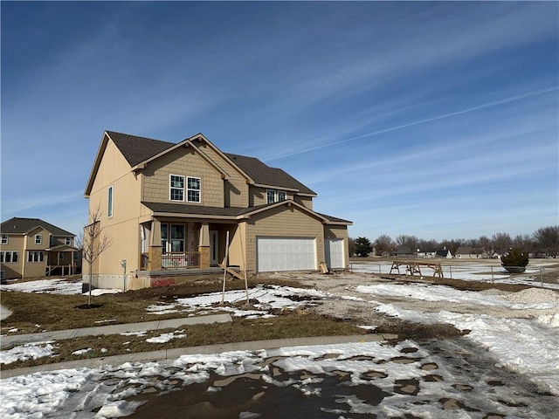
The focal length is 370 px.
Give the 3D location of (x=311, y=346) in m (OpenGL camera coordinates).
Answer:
(0.63, -2.73, -7.30)

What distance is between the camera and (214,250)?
2362 centimetres

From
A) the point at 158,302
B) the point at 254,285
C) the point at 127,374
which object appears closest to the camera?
the point at 127,374

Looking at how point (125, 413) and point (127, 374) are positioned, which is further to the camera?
point (127, 374)

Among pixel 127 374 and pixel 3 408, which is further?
pixel 127 374

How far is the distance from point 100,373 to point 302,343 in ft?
12.2

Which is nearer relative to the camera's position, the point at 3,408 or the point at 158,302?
the point at 3,408

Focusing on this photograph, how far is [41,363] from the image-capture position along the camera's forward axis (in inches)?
255

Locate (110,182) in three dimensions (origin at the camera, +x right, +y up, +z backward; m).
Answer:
(-11.19, 1.76, -24.33)

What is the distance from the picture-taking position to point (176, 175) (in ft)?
71.3

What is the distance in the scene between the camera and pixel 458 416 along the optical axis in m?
4.13

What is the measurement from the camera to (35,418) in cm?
430

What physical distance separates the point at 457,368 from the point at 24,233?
55745 millimetres

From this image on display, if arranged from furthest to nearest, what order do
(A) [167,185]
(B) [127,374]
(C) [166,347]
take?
(A) [167,185] → (C) [166,347] → (B) [127,374]

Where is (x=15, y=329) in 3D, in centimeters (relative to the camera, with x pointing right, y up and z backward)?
(-685, -311, -952)

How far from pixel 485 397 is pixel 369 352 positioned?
2.35m

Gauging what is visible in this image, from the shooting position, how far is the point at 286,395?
4902mm

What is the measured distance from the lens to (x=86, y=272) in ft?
90.5

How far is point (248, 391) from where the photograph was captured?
16.7ft

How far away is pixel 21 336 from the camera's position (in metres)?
8.71

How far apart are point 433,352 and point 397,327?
195cm

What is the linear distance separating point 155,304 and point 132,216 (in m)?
8.90

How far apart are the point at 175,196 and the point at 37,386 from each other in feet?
55.0
